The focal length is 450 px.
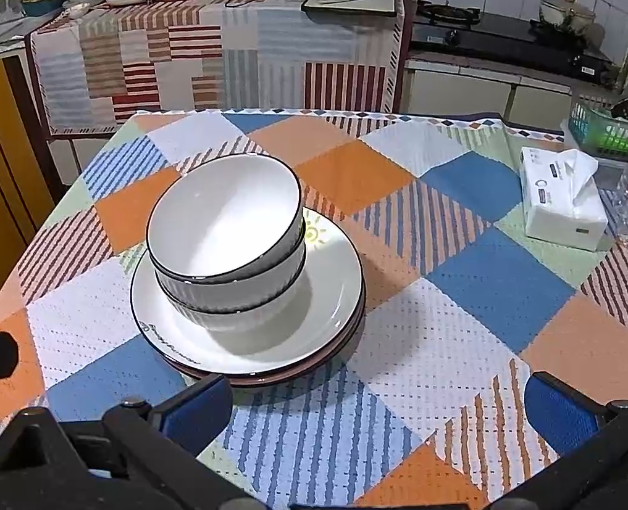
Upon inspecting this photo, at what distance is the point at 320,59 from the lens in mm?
1333

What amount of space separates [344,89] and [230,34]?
1.339 feet

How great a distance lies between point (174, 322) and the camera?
377mm

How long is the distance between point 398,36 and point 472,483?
4.169ft

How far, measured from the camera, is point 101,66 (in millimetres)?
1401

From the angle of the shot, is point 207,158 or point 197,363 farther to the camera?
point 207,158

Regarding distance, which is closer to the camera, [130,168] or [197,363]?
[197,363]

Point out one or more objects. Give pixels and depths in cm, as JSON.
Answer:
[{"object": "tissue box", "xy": [561, 198], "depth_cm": 45.8}, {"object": "checked cloth", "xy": [474, 279], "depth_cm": 44.6}]

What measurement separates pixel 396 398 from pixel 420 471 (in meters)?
0.066

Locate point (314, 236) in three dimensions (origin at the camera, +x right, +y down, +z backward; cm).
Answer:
(0.0, -1.8, -43.9)

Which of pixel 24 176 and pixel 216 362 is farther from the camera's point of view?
pixel 24 176

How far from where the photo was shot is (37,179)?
704mm

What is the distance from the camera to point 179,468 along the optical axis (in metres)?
0.067

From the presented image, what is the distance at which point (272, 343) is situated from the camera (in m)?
0.362

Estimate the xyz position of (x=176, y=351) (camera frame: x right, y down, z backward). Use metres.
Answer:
(-0.109, 0.074, -0.342)

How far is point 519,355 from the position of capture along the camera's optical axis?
14.76 inches

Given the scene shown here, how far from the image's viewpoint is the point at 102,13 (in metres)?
1.360

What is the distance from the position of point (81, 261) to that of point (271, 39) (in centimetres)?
106.8
